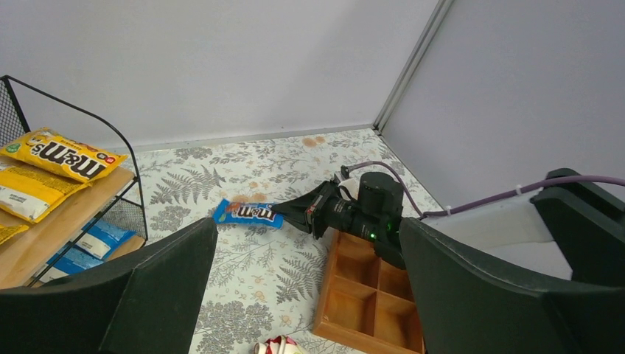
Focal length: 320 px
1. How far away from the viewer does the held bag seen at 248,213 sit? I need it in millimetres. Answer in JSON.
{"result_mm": 594}
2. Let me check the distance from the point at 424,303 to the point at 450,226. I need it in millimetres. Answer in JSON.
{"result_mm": 348}
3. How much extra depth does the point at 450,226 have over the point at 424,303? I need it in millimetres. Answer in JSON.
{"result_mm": 315}
